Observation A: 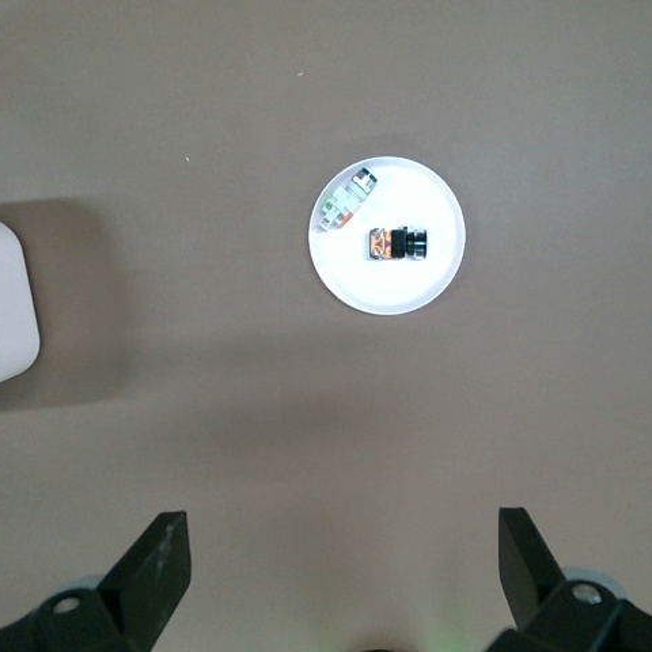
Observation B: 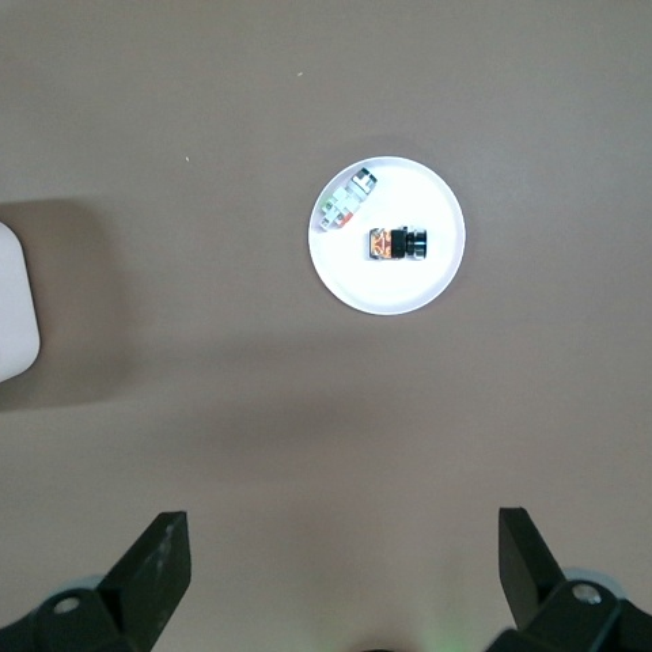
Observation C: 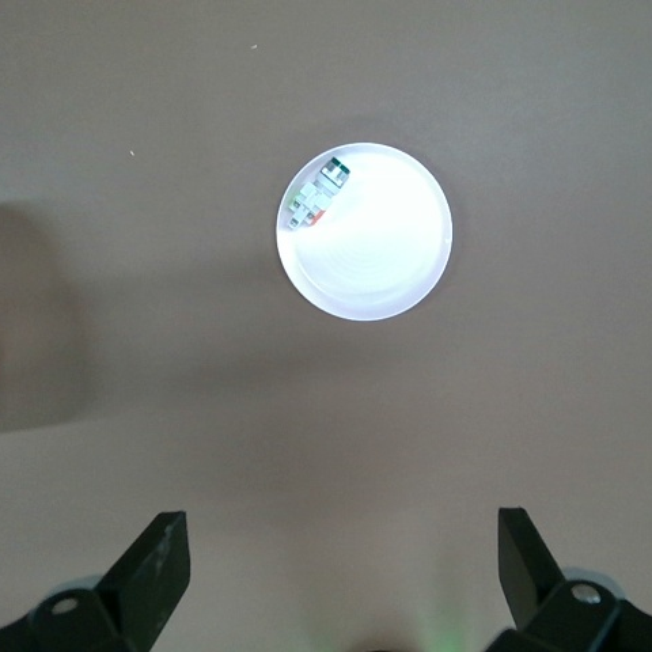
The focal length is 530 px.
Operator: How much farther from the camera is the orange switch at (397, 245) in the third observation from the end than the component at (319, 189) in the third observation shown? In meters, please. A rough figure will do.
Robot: 0.09
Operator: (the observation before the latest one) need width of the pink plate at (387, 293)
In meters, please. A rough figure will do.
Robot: 0.18
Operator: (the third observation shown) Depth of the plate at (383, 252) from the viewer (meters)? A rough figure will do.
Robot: 0.57
